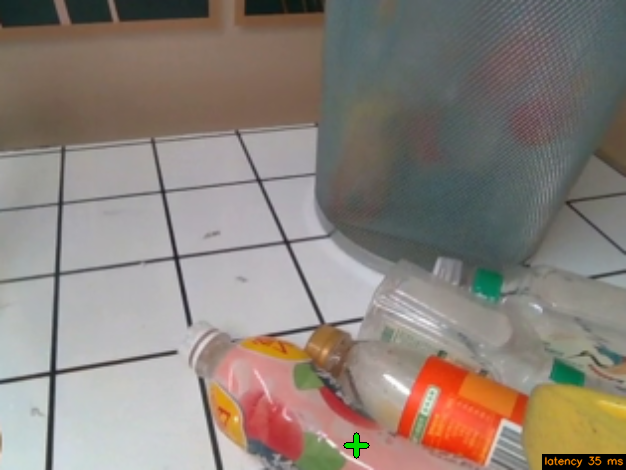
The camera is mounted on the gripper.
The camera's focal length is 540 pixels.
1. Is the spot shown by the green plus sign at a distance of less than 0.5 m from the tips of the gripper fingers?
Yes.
